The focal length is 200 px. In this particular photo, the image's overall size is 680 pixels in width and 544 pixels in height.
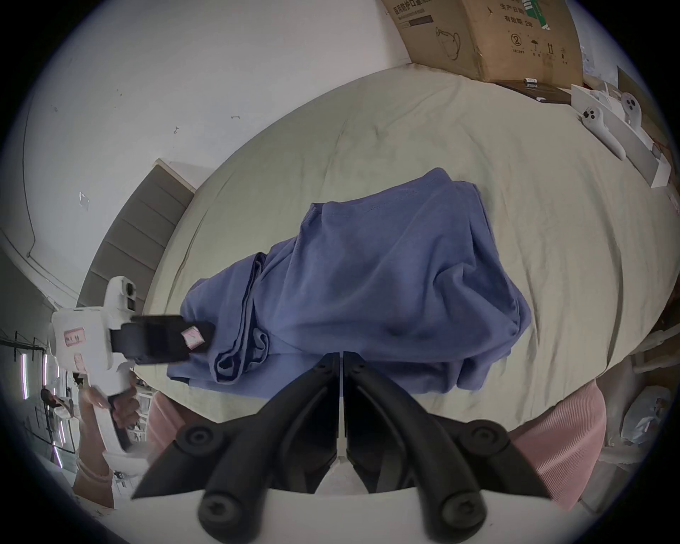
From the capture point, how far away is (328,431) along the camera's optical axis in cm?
7.3

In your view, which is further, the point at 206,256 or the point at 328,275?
the point at 206,256

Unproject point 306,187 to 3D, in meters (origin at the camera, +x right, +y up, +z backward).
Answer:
(-0.052, 0.134, -0.298)

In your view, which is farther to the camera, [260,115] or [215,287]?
[260,115]

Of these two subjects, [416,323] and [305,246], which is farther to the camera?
[305,246]

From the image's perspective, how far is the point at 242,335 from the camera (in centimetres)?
18.2

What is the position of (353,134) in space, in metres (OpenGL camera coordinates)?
(0.027, 0.260, -0.323)

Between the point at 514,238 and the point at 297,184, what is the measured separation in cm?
31.7

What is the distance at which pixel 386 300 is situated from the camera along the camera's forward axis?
13.1 cm

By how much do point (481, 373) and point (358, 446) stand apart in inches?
2.98

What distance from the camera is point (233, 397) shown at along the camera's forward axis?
188 millimetres

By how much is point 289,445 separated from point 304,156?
0.441 metres

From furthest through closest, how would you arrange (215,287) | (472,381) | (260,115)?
1. (260,115)
2. (215,287)
3. (472,381)

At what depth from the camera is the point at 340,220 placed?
18.0 centimetres

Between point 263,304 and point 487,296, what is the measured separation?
19.2 centimetres

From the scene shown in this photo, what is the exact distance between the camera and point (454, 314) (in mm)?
100

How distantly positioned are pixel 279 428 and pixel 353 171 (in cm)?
29.1

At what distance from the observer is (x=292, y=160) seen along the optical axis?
38.7cm

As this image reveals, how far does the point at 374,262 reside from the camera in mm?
149

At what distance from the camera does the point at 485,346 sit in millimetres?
81

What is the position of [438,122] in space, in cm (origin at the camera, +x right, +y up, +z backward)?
(15.9, 24.1, -23.8)

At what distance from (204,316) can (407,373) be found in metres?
0.242

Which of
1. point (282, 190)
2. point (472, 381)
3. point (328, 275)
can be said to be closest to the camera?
point (472, 381)
